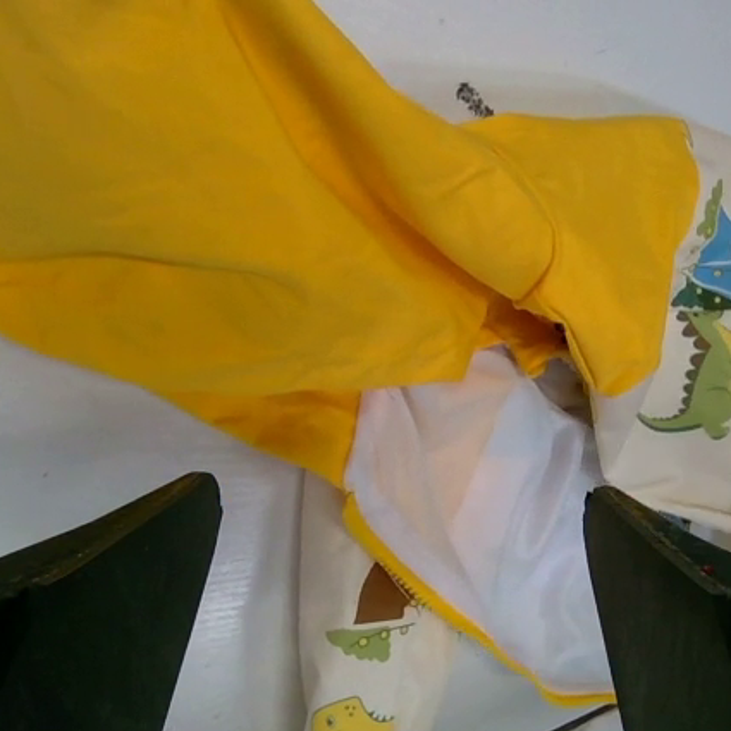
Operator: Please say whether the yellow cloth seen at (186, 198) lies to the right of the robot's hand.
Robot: no
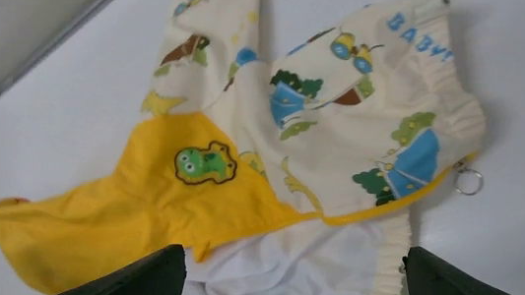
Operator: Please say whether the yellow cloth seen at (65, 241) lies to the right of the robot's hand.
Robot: no
